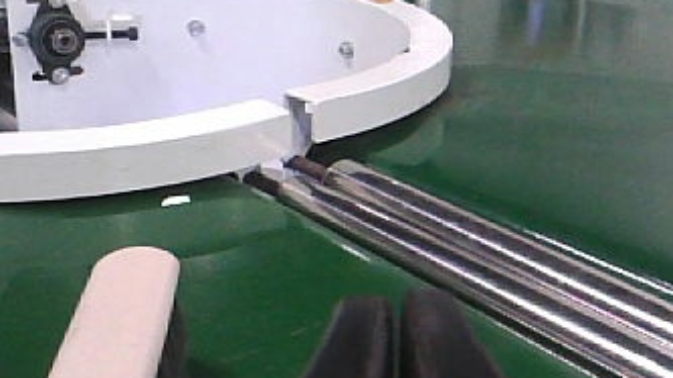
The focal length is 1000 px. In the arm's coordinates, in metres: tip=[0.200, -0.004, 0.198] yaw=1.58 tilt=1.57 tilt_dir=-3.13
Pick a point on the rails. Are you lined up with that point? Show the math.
Rails: pixel (651, 344)
Spot straight below the gripper: below the image
Error right in the image ≈ 0.141 m
Error up in the image ≈ 0.311 m
Image right, in the arm's axes = (cos(yaw), sin(yaw)) = (cos(1.58), sin(1.58)) = (-0.009, 1.000)
Image up, in the arm's axes = (-sin(yaw), cos(yaw)) = (-1.000, -0.009)
Move = error right × image right + error up × image up = 0.141 × (-0.009, 1.000) + 0.311 × (-1.000, -0.009) = (-0.312, 0.138) m
New position = tip + move = (0.200, -0.004) + (-0.312, 0.138) = (-0.112, 0.134) m
Distance to move = √((-0.312)² + 0.138²) = 0.341 m
Lined up (within 0.02 m)? 0.341 ≥ 0.02, so no
